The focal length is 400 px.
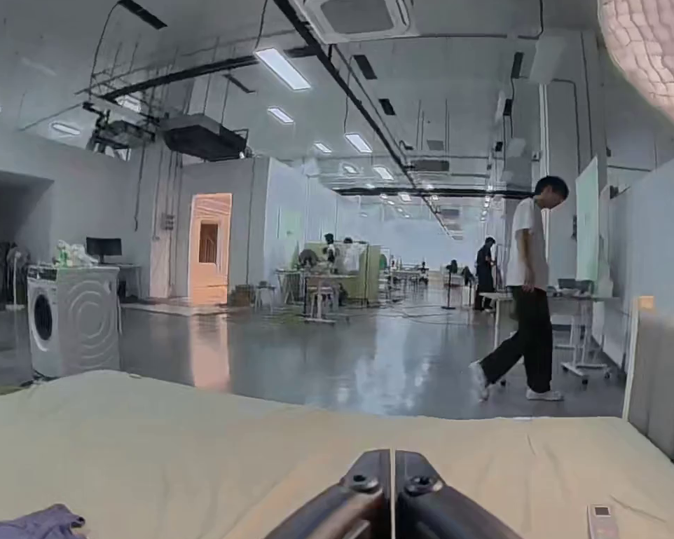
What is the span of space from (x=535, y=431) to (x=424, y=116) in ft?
25.270

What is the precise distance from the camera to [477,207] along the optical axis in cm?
692.0

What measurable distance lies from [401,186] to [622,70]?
6.623 metres

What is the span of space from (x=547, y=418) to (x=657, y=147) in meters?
6.812

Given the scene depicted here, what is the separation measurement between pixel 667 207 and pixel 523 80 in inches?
201.18

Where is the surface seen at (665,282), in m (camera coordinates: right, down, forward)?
(2.349, 0.076, 2.197)

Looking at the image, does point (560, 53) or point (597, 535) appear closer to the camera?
point (597, 535)

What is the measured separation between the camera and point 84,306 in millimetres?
2614

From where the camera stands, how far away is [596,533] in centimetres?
47.3

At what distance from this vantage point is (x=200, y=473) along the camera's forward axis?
766mm

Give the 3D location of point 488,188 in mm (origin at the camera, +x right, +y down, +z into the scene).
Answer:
(2847, -1575, 7076)

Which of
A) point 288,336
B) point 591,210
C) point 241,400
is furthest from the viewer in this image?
point 288,336

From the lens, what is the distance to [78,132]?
6778mm

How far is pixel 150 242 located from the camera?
7.308 m

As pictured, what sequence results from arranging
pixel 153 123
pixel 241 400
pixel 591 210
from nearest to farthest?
pixel 241 400 < pixel 591 210 < pixel 153 123

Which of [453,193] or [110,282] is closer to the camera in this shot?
[110,282]

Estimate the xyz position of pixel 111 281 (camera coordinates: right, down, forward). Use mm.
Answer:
(-1788, 78, 2844)

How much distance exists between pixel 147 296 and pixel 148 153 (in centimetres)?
286.6

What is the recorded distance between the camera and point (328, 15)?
3.318 meters

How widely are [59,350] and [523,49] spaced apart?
7439 millimetres

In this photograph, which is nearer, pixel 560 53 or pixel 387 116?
pixel 560 53

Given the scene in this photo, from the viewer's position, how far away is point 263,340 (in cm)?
472.2

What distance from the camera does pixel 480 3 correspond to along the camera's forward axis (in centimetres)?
494.8
